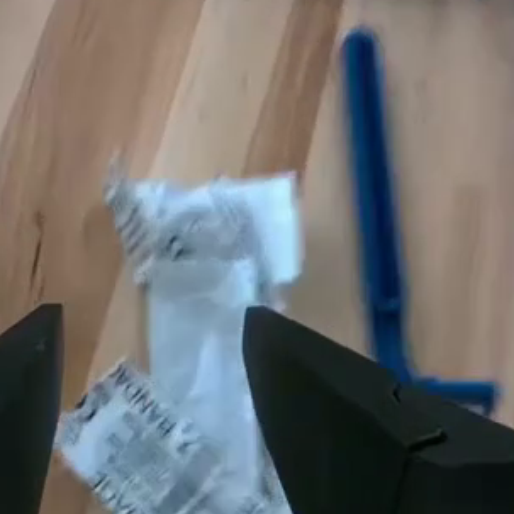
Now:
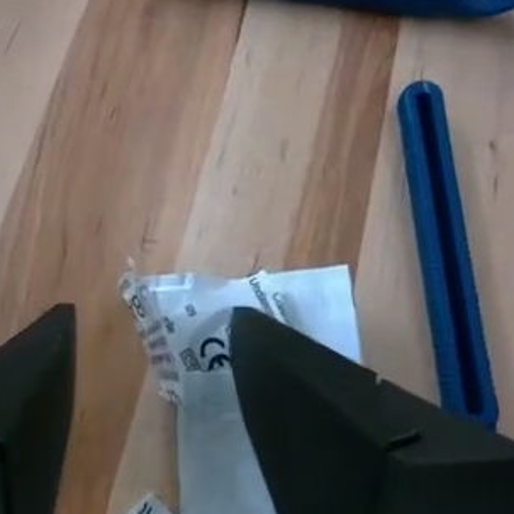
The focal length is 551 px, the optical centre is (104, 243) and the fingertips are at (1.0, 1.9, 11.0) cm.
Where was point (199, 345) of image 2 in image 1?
[167, 240]
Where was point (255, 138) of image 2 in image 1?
[220, 71]
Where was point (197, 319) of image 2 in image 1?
[165, 219]
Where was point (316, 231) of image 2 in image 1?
[269, 147]
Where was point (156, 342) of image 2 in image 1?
[130, 234]
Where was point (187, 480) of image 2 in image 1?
[156, 346]
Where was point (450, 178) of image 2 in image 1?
[381, 113]
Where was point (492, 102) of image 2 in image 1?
[423, 48]
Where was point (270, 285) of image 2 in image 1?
[228, 195]
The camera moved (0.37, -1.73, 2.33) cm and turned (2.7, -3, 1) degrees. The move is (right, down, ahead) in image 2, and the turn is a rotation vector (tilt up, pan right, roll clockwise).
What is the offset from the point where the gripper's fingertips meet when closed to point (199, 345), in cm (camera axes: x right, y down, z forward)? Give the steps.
Same point in image 1: (167, 240)
Lens distortion: small
With the camera's turn undone = (167, 240) rotated by (-2.7, 3, -1) degrees = (197, 265)
Disparity in y = 265 - 345 = -80 px
Pixels from centre = 265 - 243 = 22 px
Depth = (focal length * move down - pixels from centre * move ahead) / disparity = (551 * (-1.73) - 22 * 2.33) / (-80) = (-953.23 - 51.26) / (-80) = -1004.49 / (-80) = 12.6 cm
Right of the camera = (x - centre x) * depth / focal length = (199 - 104) * 12.6 / 551 = 2.2 cm
Down from the camera = (y - centre y) * depth / focal length = (345 - 243) * 12.6 / 551 = 2.3 cm
From the fingertips = (right, down, depth) - fingertips = (2.2, 2.3, 12.6) - (1.0, 1.9, 11.0) = (1.2, 0.4, 1.6) cm
Would closing now pinch that exact spot? maybe
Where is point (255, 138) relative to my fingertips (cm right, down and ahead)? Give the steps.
Same point in image 1: (220, 71)
Lens distortion: small
With the camera's turn undone = (220, 71) rotated by (-2.7, 3, -1) degrees = (246, 95)
Disparity in y = 95 - 138 = -43 px
Pixels from centre = 95 - 243 = -148 px
Depth = (focal length * move down - pixels from centre * move ahead) / disparity = (551 * (-1.73) - (-148) * 2.33) / (-43) = (-953.23 - (-344.84)) / (-43) = -608.39 / (-43) = 14.1 cm
Right of the camera = (x - centre x) * depth / focal length = (255 - 104) * 14.1 / 551 = 3.9 cm
Down from the camera = (y - centre y) * depth / focal length = (138 - 243) * 14.1 / 551 = -2.7 cm
From the fingertips = (right, down, depth) - fingertips = (3.9, -2.7, 14.1) - (1.0, 1.9, 11.0) = (2.9, -4.6, 3.1) cm
Would closing now pinch that exact spot? no
